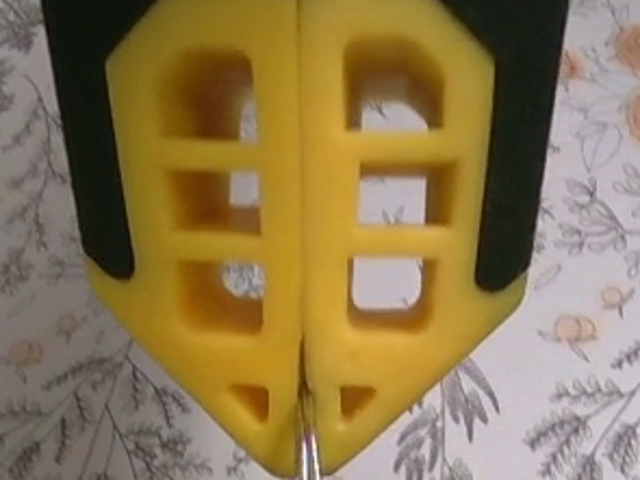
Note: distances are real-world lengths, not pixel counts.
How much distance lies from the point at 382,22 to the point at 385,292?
241mm

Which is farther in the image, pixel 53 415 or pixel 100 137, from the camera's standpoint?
pixel 53 415

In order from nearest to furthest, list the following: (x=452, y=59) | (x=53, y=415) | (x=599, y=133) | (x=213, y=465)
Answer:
(x=452, y=59) < (x=213, y=465) < (x=53, y=415) < (x=599, y=133)

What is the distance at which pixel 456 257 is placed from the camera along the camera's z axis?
0.092m

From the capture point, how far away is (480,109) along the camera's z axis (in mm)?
86

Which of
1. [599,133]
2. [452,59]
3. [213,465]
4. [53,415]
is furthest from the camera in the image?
[599,133]

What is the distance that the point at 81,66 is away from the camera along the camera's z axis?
0.087m

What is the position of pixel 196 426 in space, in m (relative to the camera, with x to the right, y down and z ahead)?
(-0.043, 0.065, 0.290)

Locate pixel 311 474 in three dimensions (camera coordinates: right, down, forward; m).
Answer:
(-0.001, 0.028, 0.101)

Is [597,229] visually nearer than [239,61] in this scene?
No

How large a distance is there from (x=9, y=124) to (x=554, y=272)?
256 mm

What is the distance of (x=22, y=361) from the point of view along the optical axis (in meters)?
0.318

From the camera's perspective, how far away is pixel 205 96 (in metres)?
0.096

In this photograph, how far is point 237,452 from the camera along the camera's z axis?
28.3cm

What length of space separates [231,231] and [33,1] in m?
0.402

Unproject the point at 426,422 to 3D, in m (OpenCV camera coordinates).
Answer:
(0.035, 0.061, 0.279)

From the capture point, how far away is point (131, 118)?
0.291 ft

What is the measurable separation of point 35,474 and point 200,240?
22.9 centimetres

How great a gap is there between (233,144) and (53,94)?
0.342 metres

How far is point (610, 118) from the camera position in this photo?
343mm

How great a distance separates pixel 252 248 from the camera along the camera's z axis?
0.307 ft

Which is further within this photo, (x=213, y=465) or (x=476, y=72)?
(x=213, y=465)
